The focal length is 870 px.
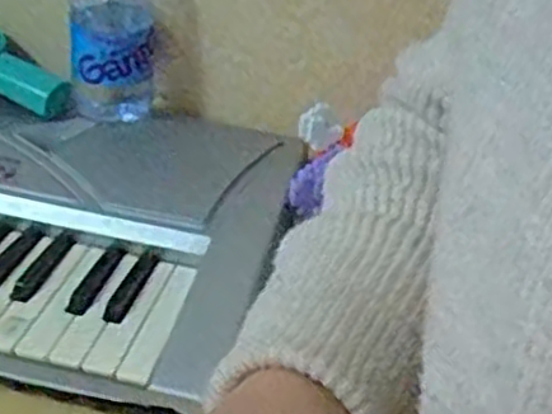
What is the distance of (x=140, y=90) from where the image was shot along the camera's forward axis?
2.581ft

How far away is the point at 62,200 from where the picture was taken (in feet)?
2.236

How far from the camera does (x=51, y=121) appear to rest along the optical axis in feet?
2.514

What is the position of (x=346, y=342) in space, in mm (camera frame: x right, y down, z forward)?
(22, 42, 268)

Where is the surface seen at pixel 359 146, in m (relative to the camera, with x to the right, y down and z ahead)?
(0.035, -0.026, 0.371)

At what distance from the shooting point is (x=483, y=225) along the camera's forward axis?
0.686 ft

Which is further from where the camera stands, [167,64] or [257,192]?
[167,64]

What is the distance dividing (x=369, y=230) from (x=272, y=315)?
55 mm

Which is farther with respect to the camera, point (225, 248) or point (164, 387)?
point (225, 248)

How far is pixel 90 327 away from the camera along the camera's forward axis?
0.592m

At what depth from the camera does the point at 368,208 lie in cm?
33.4

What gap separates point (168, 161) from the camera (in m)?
0.737

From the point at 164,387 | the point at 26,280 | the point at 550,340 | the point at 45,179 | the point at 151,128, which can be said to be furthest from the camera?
the point at 151,128

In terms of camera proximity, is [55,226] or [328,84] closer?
[55,226]

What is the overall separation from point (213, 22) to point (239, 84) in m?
0.060

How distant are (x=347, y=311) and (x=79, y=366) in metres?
0.326

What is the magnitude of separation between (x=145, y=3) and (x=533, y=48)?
60.3cm

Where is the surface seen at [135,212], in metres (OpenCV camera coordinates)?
(-0.108, 0.004, 0.674)

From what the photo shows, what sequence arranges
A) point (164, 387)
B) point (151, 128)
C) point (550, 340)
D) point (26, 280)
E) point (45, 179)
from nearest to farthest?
point (550, 340)
point (164, 387)
point (26, 280)
point (45, 179)
point (151, 128)

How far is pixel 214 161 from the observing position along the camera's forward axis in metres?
0.742

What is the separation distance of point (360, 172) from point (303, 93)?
434 mm

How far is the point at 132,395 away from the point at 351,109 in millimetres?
334

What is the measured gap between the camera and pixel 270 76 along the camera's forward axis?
78.6 cm
